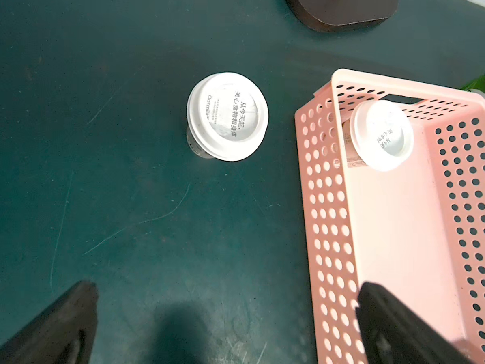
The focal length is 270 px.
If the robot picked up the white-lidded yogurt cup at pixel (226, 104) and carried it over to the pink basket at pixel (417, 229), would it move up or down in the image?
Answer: down
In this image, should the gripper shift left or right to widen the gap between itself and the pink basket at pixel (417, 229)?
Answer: left
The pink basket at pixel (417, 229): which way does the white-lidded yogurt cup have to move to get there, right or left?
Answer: right
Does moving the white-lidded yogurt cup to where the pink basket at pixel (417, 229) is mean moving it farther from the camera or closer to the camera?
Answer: farther
